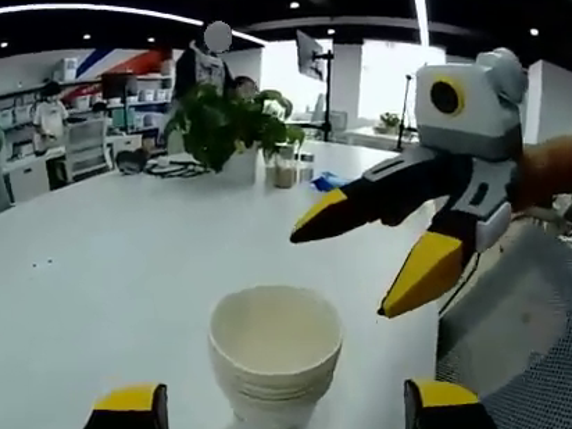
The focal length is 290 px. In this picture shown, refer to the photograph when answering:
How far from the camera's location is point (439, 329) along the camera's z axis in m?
0.31

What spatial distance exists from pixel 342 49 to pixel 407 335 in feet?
20.24

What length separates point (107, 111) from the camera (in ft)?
13.24

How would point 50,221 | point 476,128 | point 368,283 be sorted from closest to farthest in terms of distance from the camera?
point 476,128 → point 368,283 → point 50,221

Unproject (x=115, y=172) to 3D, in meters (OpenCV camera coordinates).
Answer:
(-0.685, -0.186, 1.041)

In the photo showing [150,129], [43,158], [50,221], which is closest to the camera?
[50,221]

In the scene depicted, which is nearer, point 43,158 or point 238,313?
point 238,313

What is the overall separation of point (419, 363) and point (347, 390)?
3.44 inches

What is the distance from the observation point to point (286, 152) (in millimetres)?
806

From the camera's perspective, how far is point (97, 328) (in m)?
0.27

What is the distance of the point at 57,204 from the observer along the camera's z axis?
2.260 ft

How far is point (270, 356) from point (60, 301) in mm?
335

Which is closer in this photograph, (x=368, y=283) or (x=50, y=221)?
(x=368, y=283)

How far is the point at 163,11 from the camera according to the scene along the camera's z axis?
3.36m

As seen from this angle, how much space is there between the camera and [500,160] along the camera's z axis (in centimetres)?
15.3

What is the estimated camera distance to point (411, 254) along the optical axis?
13.3 cm

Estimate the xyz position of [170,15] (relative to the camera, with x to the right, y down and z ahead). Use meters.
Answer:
(-1.772, -3.167, 3.560)

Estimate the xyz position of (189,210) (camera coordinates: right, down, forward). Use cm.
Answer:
(-21.5, -1.2, 63.2)

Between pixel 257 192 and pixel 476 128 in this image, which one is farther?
pixel 257 192

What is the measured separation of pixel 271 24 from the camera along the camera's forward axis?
4.87 metres

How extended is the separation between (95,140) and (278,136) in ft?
8.23

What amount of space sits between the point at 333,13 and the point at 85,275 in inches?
213.86

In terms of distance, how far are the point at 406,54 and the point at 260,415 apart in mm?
5965
